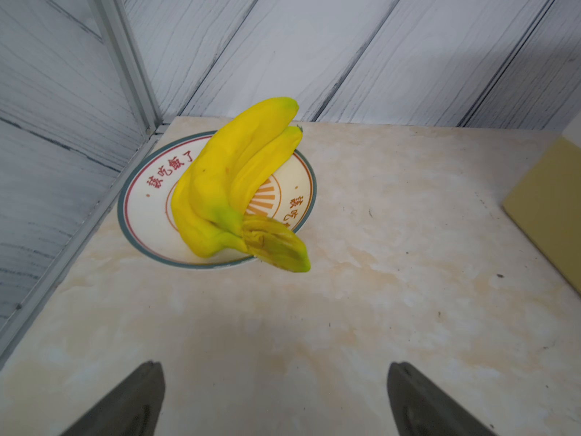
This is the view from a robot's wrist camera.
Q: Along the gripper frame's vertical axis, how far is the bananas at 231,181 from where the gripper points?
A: up by 1.1 in
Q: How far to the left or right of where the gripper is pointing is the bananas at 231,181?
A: left by 1.2 in
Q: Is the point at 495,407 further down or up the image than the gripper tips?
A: down
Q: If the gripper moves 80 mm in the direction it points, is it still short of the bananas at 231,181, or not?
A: yes
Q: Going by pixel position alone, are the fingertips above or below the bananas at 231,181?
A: below
